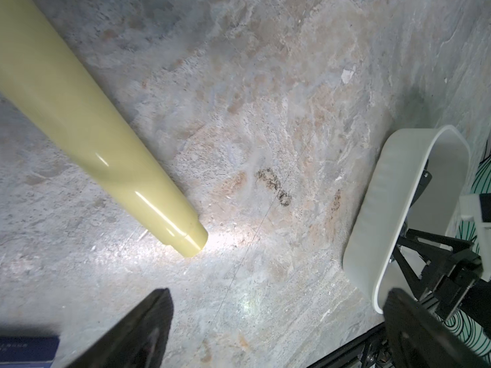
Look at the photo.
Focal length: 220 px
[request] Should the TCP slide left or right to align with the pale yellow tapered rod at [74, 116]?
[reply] I'd say left.
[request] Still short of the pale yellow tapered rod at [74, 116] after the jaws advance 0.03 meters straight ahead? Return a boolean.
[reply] True
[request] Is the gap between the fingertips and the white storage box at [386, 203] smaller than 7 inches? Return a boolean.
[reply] False
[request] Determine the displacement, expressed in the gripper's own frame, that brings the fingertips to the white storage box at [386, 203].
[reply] It's 0.139 meters to the right, 0.073 meters down and 0.173 meters forward.
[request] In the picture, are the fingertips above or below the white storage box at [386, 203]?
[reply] In the picture, the fingertips are below the white storage box at [386, 203].
